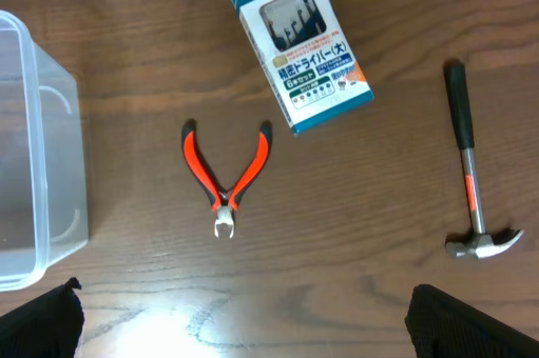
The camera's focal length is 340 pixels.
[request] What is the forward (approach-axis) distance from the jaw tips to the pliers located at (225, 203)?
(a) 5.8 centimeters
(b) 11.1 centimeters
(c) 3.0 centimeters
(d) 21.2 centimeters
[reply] d
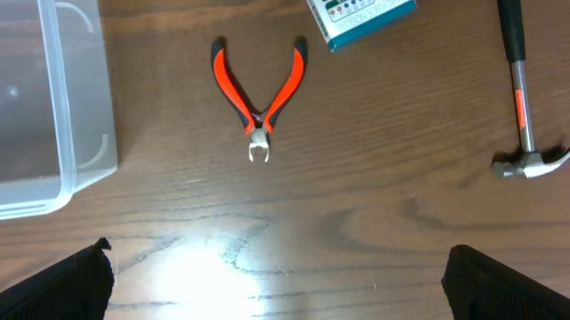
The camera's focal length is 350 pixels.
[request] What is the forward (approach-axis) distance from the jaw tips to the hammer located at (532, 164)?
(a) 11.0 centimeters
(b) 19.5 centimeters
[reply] b
